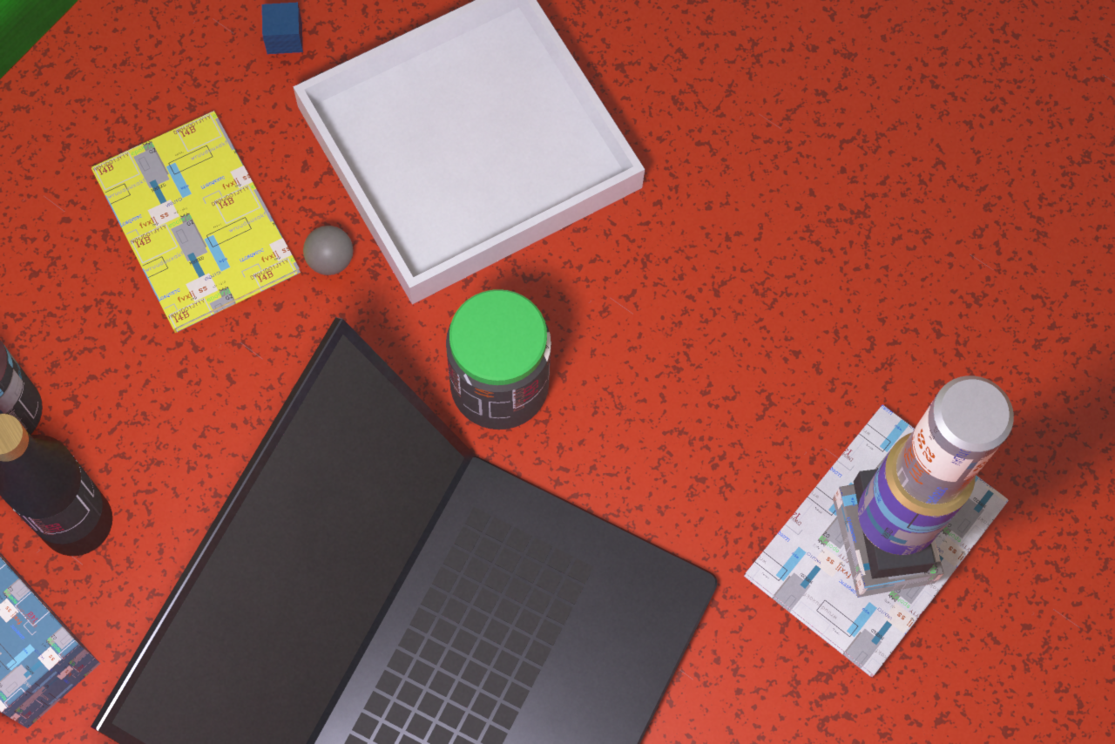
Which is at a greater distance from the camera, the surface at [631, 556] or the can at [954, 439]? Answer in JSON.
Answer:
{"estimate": "surface at [631, 556]"}
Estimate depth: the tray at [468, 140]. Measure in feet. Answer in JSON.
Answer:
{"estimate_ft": 5.3}
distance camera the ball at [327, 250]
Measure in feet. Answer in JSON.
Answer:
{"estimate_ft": 5.0}
